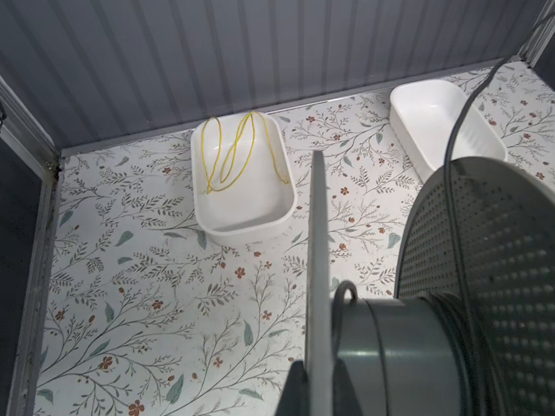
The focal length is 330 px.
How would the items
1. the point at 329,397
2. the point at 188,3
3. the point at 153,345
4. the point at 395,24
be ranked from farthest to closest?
the point at 395,24, the point at 188,3, the point at 153,345, the point at 329,397

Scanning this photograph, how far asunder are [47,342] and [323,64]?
2.214 feet

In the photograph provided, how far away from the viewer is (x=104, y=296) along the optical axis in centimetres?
55.0

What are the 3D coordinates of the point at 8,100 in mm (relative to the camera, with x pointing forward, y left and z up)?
(631, 463, 178)

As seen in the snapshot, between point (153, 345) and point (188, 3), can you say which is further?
point (188, 3)

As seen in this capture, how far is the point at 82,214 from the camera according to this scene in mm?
631

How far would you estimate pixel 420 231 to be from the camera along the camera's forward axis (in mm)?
173

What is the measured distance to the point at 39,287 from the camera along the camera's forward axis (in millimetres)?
583

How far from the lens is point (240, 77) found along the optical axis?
2.328ft

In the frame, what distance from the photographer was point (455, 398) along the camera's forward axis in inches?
4.05

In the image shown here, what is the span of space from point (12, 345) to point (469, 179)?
2.181 feet

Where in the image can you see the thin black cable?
(454, 133)

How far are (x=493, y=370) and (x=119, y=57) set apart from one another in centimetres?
69.9

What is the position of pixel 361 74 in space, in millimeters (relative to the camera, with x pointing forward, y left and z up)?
(775, -207, 304)

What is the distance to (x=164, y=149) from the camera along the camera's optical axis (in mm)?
701

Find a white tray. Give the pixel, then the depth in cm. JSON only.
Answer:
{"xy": [247, 210], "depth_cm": 60.9}

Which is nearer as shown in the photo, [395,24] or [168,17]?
[168,17]

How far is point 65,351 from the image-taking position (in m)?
0.513

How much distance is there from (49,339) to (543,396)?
60.0 cm
